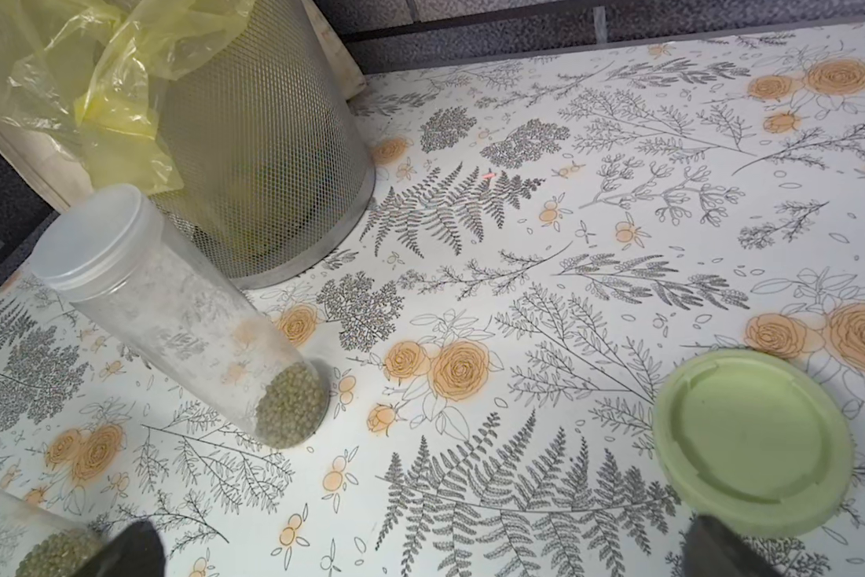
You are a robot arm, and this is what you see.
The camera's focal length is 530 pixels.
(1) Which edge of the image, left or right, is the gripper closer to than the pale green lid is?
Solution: Left.
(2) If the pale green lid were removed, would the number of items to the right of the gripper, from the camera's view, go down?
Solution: Yes.
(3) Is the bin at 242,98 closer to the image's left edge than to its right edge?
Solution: Yes.
